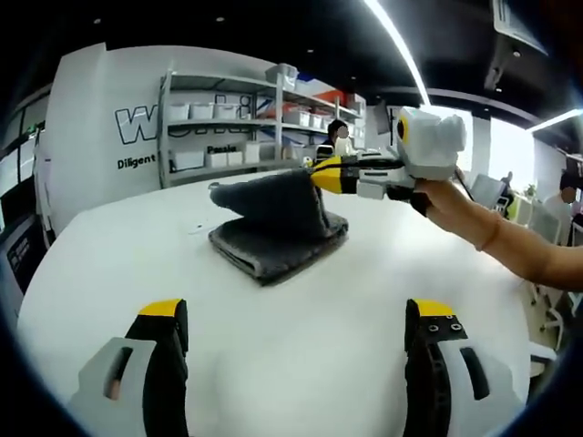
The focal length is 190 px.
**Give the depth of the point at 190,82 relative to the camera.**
1.62 m, roughly.

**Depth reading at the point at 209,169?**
Depth: 2.05 m.

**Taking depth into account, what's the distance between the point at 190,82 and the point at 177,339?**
Roughly 2.57 m in a straight line.

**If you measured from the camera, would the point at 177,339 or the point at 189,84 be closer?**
The point at 177,339 is closer.

